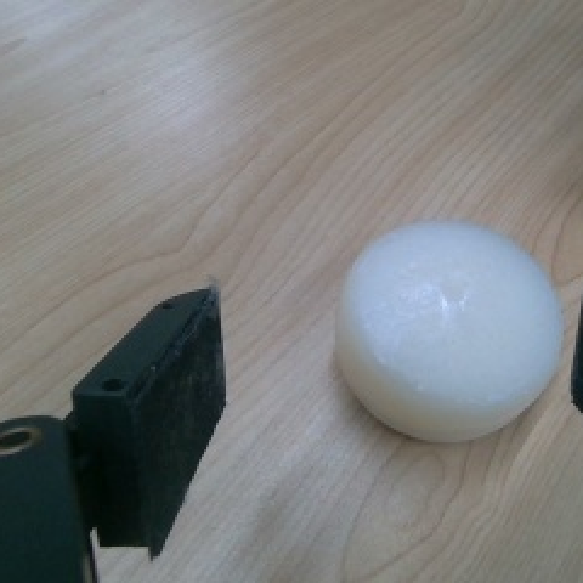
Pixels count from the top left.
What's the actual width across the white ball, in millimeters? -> around 64 mm
